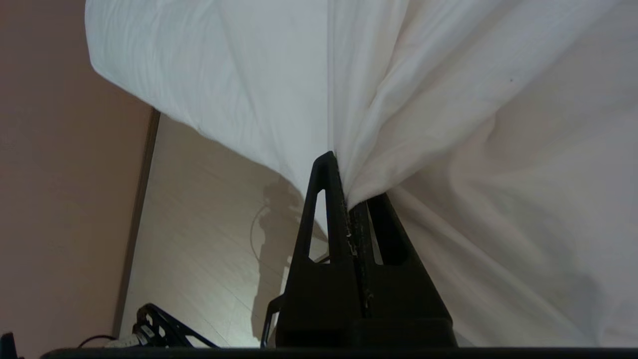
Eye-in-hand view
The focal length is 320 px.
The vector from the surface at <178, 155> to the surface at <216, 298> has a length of two feet.
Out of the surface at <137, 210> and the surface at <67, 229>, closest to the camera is the surface at <67, 229>.
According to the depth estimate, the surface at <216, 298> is five feet from the camera.
